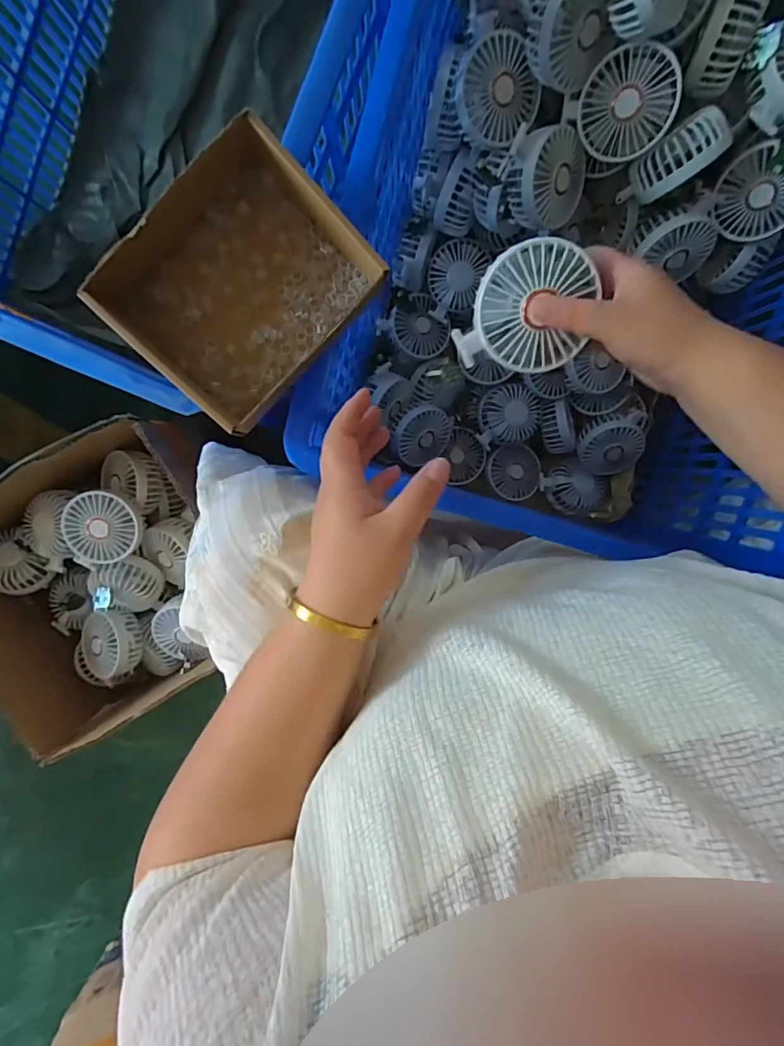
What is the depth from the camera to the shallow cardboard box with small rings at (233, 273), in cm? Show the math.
Edge pixels: (322, 190), (157, 370)
Actual size across the line of sight ≈ 17.8 cm
Size in pixels = √((322 - 157)² + (370 - 190)²) = 244 px
Focal length ≈ 490 px
Distance from the camera = focal length × actual size / size in pixels = 490 × 17.8 / 244 = 35.7 cm
